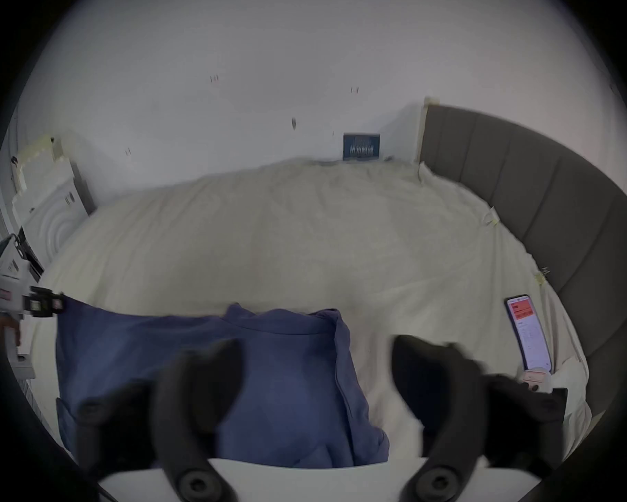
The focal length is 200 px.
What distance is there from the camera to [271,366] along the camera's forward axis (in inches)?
7.57

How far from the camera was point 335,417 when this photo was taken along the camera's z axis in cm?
15.1

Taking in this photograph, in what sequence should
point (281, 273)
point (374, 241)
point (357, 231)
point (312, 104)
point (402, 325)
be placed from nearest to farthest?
point (402, 325) < point (281, 273) < point (374, 241) < point (357, 231) < point (312, 104)

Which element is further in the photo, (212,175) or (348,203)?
(212,175)

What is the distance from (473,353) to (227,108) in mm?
1088

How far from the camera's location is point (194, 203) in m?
0.56

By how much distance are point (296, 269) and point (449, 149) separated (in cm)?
67.1

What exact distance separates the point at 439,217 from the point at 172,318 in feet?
1.85

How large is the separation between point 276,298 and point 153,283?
26.8 centimetres

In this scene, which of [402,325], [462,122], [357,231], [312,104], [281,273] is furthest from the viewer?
[312,104]

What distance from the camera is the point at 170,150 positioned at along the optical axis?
745mm

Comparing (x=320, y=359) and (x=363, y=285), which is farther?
(x=363, y=285)

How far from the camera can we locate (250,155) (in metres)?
0.82

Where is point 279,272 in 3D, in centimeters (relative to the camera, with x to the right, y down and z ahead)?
(-5.6, 3.5, 31.4)

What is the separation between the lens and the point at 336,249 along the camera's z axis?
0.35 meters

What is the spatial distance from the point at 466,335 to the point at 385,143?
88.6 centimetres

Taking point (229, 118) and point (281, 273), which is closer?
point (281, 273)

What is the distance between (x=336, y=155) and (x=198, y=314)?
0.85 metres

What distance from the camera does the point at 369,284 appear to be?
0.932 ft

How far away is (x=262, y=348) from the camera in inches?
8.17

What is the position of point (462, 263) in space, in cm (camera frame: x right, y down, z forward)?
(26.9, 2.3, 28.7)

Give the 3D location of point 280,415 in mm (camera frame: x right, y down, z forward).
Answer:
(-36, 171, 154)

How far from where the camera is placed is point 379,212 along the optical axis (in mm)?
425
